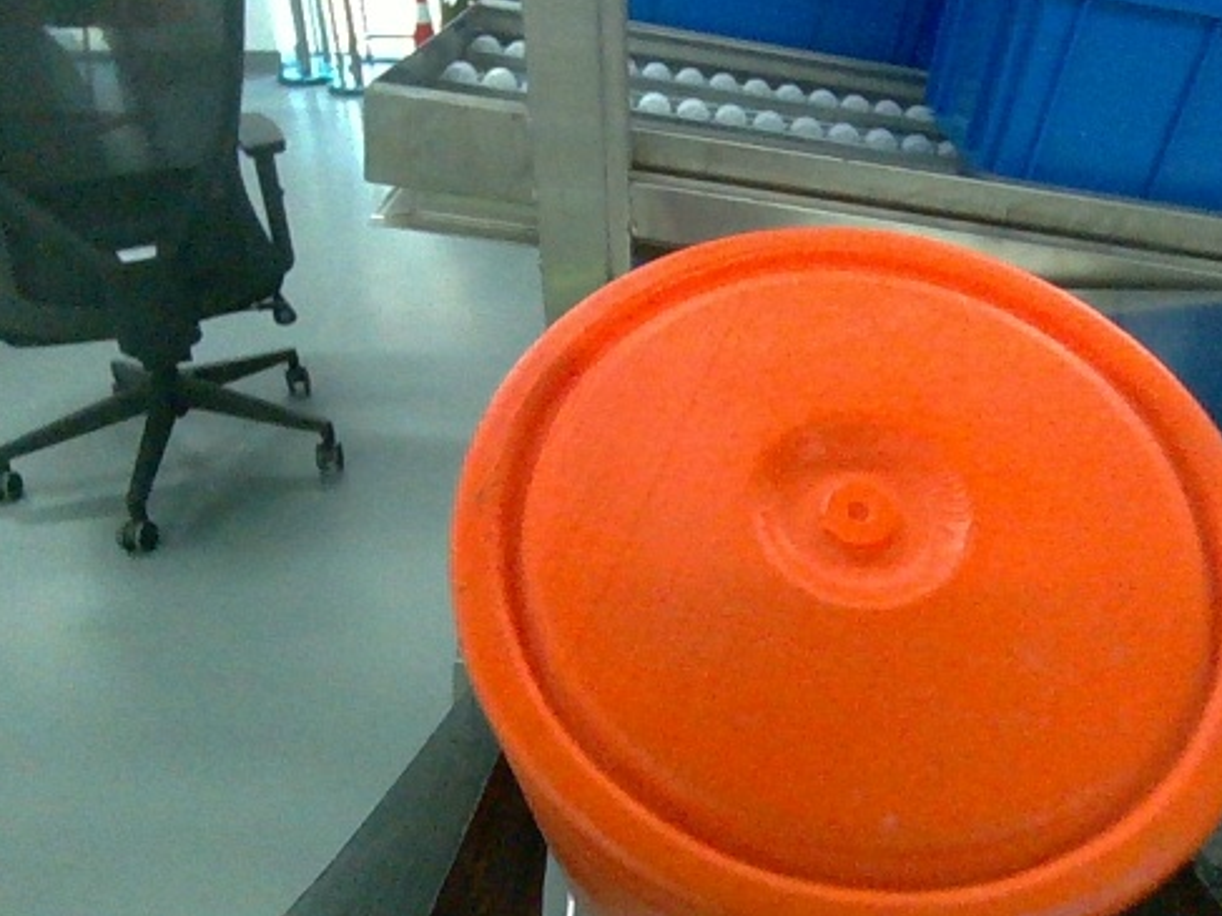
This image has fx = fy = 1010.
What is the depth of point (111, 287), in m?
1.56
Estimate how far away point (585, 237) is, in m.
0.72
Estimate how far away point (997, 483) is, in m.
0.06
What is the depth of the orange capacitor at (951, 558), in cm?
6.3
